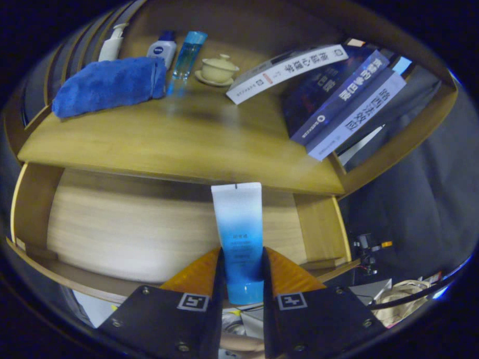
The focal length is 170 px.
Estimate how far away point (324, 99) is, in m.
0.218
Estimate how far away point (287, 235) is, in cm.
32.5
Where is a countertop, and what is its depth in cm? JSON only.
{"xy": [178, 138], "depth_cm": 19.6}
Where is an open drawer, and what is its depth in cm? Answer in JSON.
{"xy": [116, 227], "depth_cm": 19.9}
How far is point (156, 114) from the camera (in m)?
0.201
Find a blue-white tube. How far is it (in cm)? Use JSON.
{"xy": [238, 237], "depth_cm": 12.4}
